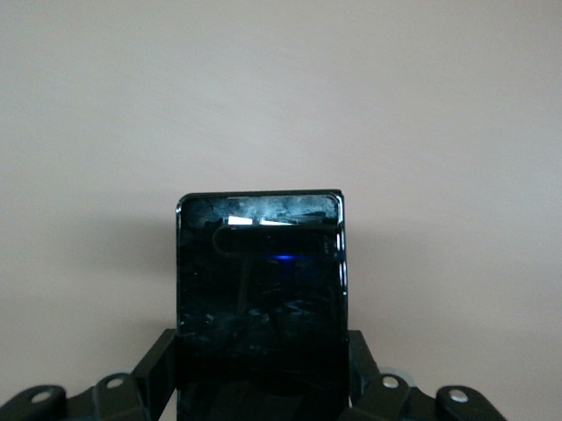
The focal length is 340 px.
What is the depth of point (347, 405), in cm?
13.2
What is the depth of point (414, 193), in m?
0.219
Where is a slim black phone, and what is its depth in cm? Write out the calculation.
Location: (262, 276)
Edges: (178, 307), (346, 304)
Span in the image = sqrt((346 - 178)**2 + (307 - 304)**2) = 168 px
Actual span ~ 6.7 cm
Depth = focal length * actual span / span in the image = 340 * 6.7 / 168 = 13.6 cm
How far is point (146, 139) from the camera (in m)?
0.199
